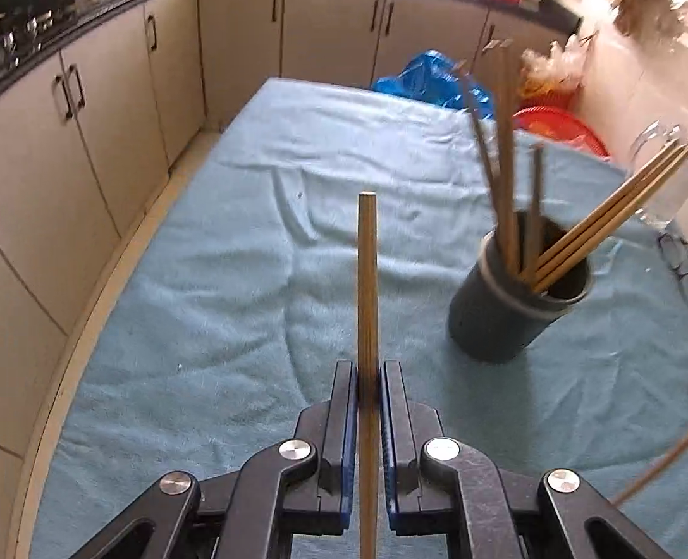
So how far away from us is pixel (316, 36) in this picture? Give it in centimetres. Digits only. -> 124.8
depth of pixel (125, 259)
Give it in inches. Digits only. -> 46.9
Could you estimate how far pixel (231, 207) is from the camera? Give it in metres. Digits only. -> 0.367
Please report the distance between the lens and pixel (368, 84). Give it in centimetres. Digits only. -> 138.2
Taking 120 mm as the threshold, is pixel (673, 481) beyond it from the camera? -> yes
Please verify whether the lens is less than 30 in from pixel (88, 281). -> no
